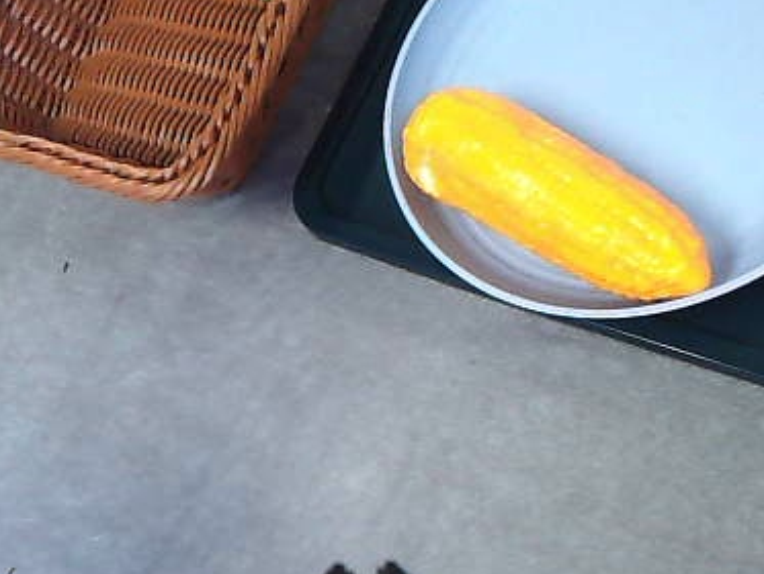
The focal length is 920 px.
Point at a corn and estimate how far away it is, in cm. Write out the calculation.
Pixel: (554, 191)
Opposite edges: (410, 115), (712, 281)
Size in the image = √((712 − 410)² + (281 − 115)²) = 345 px
Actual size ≈ 12.9 cm
Distance from the camera = focal length × actual size ÷ size in the image = 920 × 12.9 ÷ 345 = 34.4 cm
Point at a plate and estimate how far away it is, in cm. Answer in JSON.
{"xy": [713, 46], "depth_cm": 37.6}
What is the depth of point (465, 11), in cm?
40.8
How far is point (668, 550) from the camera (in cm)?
32.4
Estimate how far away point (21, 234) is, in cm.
49.7
